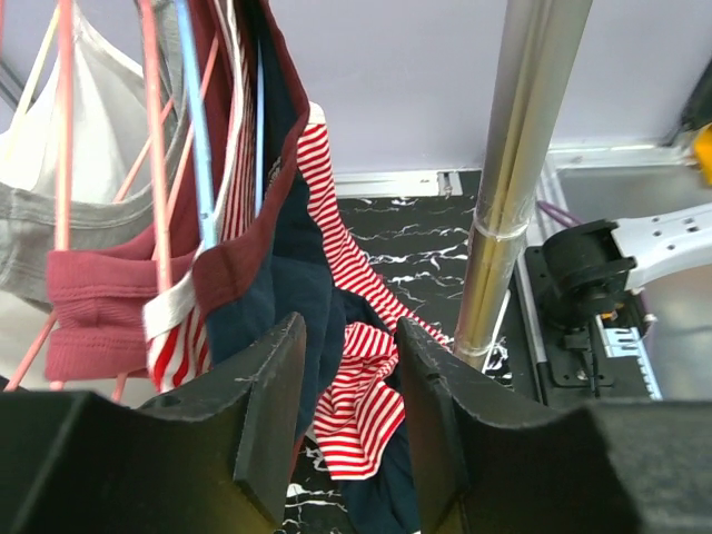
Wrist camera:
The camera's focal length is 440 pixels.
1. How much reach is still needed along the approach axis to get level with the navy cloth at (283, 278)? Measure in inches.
Approximately 5.0 in
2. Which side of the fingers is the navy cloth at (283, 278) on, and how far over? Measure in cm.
Left 5.6 cm
